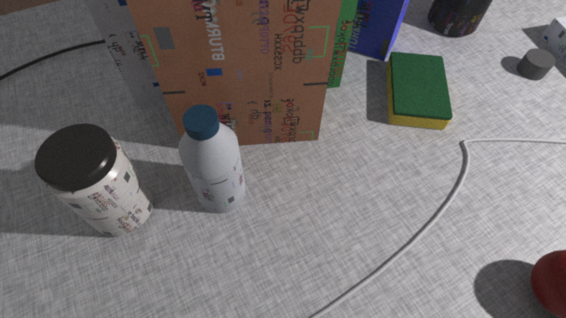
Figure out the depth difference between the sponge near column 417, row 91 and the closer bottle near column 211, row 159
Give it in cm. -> 15.5 centimetres
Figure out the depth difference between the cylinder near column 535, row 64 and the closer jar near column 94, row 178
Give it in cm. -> 20.8 centimetres
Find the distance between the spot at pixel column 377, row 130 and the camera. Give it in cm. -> 47.7 centimetres
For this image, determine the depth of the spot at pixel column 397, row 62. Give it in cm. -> 50.6 centimetres
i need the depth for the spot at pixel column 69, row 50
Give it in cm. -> 54.6 centimetres
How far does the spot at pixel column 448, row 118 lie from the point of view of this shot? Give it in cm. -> 45.6 centimetres
